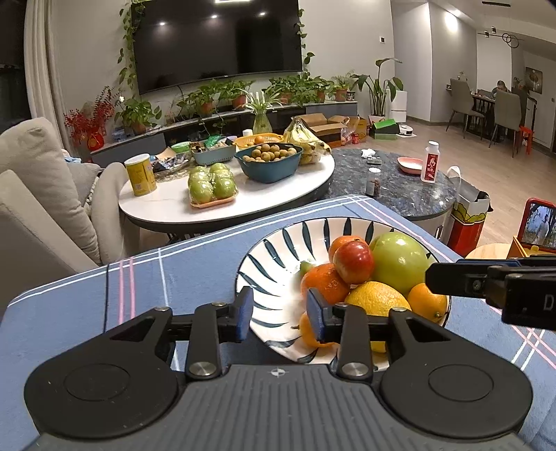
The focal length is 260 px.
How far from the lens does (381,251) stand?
191 millimetres

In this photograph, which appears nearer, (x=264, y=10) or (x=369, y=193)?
(x=369, y=193)

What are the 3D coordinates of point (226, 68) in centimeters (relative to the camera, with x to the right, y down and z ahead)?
(-48.6, -153.0, 205.5)

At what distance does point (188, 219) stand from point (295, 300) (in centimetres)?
44.5

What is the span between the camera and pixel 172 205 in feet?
2.189

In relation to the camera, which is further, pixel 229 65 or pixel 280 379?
pixel 229 65

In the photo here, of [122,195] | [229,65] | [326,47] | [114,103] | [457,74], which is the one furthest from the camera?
[457,74]

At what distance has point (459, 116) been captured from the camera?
3.439m

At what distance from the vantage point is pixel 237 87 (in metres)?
2.132

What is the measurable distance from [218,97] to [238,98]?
0.197m

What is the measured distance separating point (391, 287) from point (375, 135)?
2840 millimetres

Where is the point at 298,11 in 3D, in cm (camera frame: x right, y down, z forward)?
(21.3, -229.8, 196.9)

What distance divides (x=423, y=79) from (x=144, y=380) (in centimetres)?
466.8

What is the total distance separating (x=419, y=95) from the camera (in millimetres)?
3369

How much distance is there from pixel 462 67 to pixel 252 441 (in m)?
5.647

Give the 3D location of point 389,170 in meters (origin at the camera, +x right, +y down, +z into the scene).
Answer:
(0.461, -0.258, 0.996)

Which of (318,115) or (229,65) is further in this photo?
(318,115)

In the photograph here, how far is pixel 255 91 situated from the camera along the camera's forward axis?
2302 millimetres

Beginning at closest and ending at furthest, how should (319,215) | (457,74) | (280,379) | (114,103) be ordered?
(280,379)
(319,215)
(114,103)
(457,74)

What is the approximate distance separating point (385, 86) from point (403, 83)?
1353mm

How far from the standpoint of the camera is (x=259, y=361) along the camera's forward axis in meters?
0.180

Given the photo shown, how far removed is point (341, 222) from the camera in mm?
276

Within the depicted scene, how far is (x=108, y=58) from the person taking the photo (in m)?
1.543
